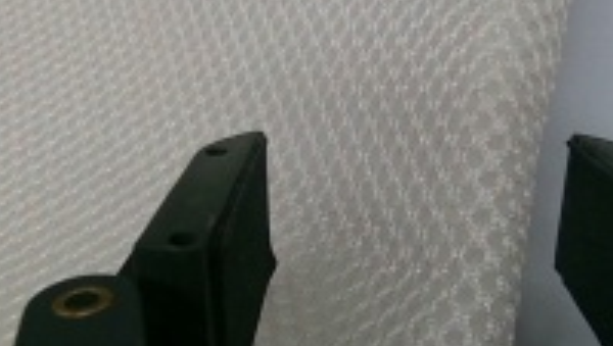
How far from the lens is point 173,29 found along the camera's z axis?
0.531 feet

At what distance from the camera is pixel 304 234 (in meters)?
0.11

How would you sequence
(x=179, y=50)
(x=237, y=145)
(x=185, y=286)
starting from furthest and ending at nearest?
(x=179, y=50)
(x=237, y=145)
(x=185, y=286)

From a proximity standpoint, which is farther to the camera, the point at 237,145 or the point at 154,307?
the point at 237,145

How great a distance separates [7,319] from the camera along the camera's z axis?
121mm

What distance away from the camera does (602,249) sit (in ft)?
0.27

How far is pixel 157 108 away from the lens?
152mm

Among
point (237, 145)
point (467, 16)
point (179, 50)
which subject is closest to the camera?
point (237, 145)

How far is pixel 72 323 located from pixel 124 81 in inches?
3.98

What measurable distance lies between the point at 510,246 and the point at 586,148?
1.8 cm

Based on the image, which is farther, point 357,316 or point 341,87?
point 341,87

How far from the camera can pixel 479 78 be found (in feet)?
0.37

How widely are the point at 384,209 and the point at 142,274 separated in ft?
0.15

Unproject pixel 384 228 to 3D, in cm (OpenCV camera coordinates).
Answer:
(1.3, 0.9, 10.5)

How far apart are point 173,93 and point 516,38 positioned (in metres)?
0.08

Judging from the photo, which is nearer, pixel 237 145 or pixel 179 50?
pixel 237 145

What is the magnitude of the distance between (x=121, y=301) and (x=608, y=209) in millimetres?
59

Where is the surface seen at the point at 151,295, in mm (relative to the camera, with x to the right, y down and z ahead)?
(-16, 13, 72)

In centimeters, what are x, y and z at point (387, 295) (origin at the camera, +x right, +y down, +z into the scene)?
(1.2, 1.8, 9.9)

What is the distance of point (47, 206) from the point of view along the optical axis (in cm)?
14.8

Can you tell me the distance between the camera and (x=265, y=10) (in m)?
0.16

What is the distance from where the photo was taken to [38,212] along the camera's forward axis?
0.485 ft

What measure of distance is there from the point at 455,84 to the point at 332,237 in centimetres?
3.5
